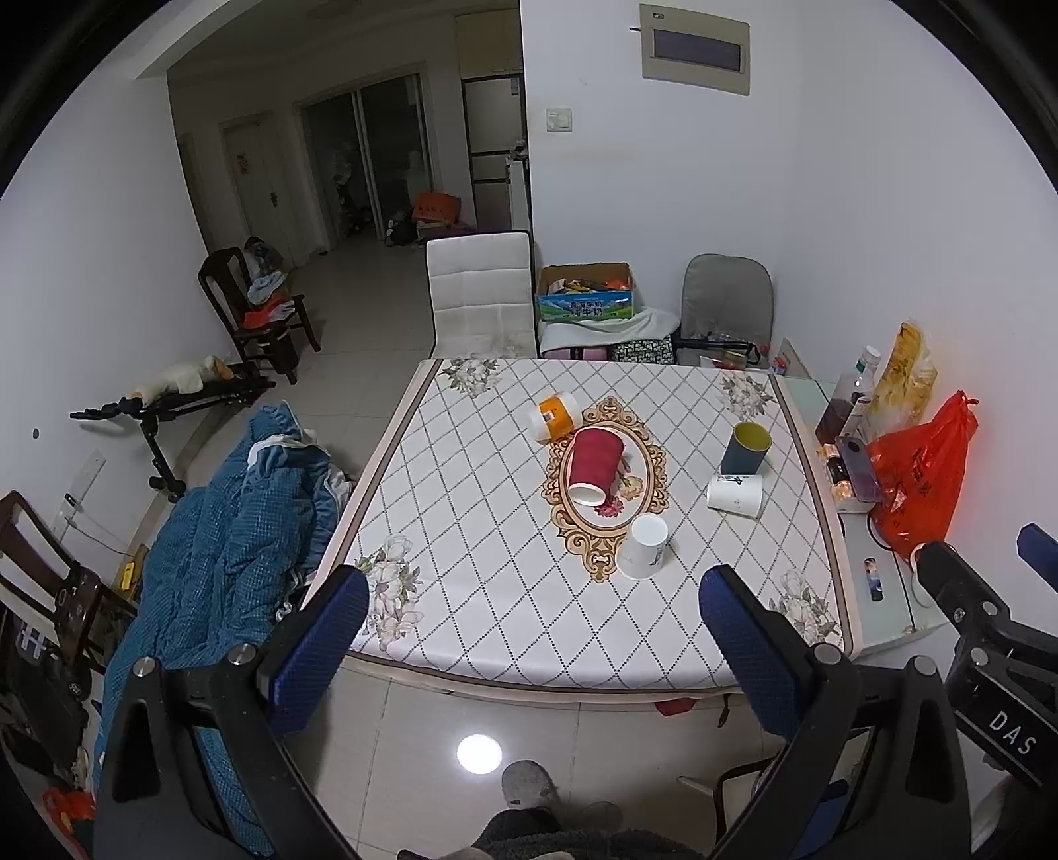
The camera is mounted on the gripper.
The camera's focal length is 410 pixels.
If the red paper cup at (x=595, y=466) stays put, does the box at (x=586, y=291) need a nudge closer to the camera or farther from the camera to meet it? closer
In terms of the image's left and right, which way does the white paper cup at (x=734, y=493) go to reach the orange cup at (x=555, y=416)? left
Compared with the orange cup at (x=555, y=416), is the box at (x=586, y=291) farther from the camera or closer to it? farther
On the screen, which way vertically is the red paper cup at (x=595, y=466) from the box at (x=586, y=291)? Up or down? down
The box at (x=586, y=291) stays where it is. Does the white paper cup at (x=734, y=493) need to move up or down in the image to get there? up
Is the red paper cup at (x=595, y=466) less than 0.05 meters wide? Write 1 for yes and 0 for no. 0
